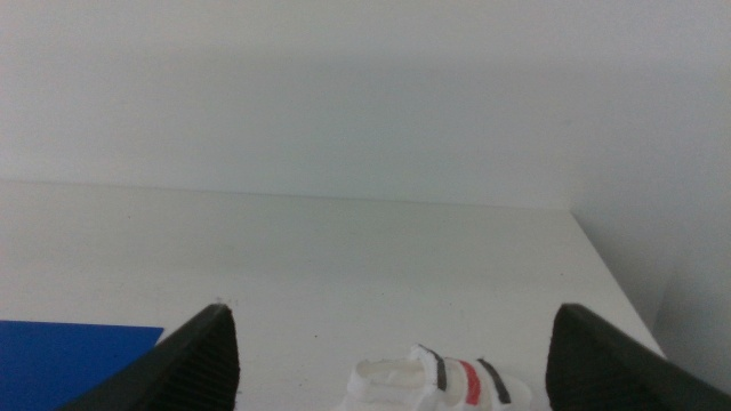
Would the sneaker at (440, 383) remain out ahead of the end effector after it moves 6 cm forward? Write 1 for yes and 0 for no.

1

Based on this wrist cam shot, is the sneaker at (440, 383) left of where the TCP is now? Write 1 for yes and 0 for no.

0

